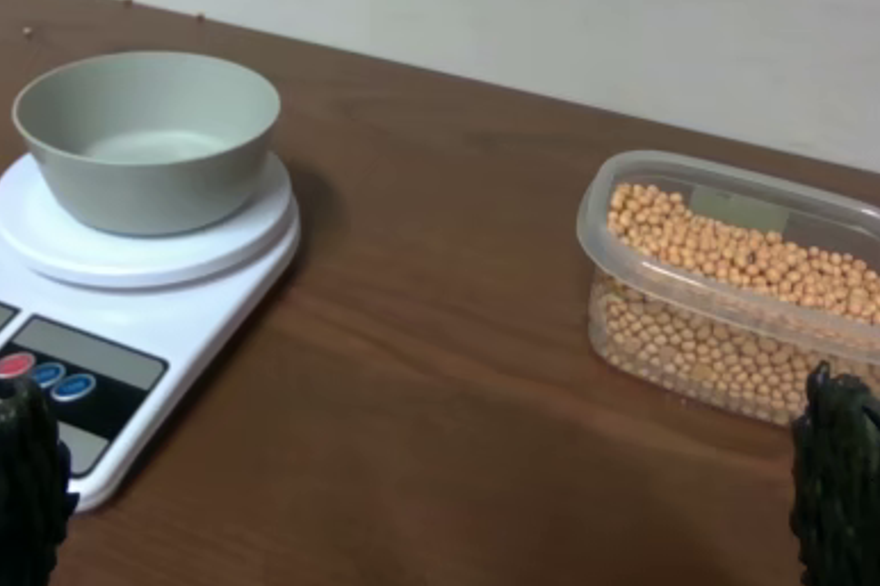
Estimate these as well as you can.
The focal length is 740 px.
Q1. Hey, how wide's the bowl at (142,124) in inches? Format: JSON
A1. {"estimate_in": 3.9}

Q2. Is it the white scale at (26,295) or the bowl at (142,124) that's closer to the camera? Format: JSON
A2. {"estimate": "white scale"}

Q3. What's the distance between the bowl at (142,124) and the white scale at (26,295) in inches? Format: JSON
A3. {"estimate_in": 4.5}

